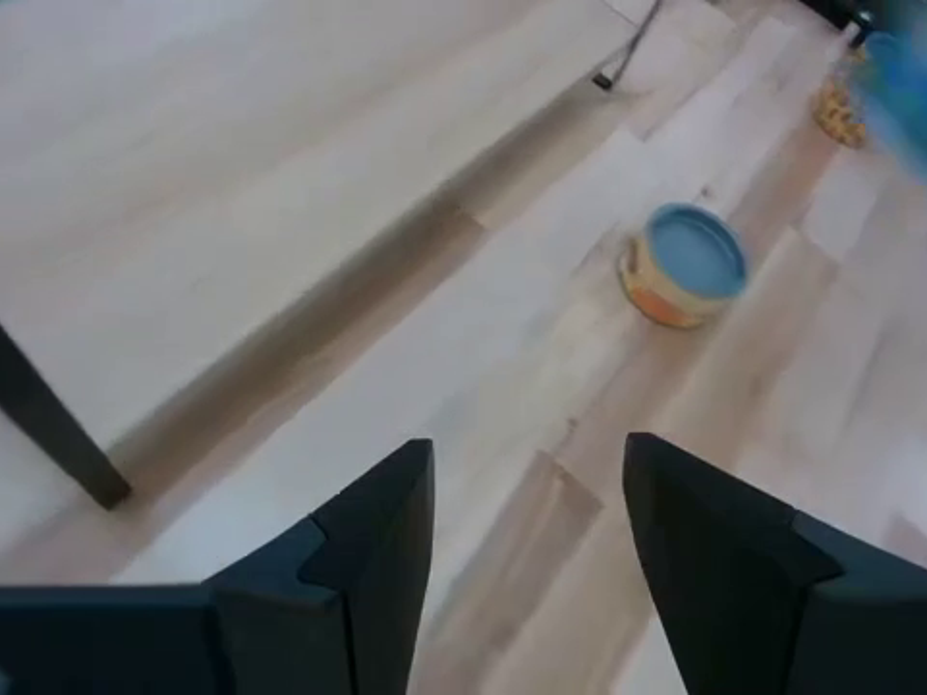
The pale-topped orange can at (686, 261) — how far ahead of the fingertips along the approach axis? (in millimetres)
247
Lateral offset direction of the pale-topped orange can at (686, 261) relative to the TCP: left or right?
right
